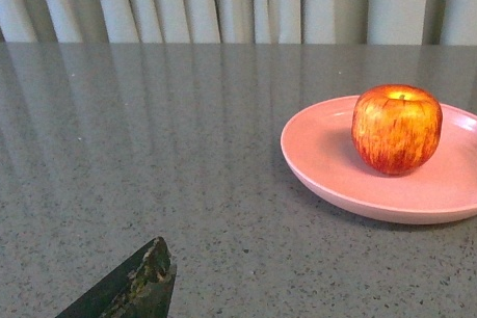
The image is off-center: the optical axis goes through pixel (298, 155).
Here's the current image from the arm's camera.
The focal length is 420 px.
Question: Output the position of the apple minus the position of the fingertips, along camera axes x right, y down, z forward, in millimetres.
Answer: (62, -41, 202)

